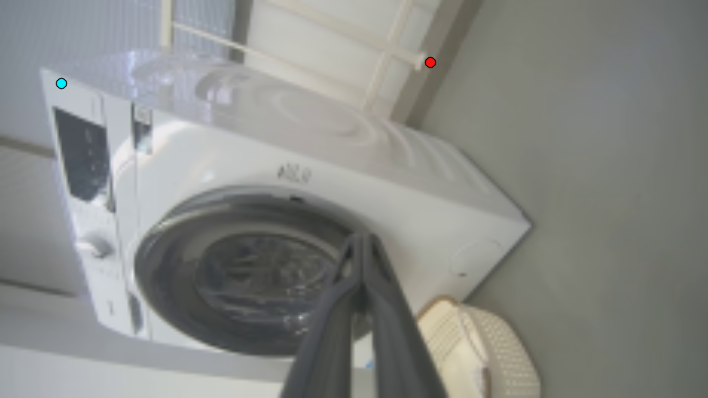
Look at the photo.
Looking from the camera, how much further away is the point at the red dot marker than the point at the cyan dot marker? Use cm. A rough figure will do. 71 cm
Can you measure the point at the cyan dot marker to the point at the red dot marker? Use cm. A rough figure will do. 102 cm
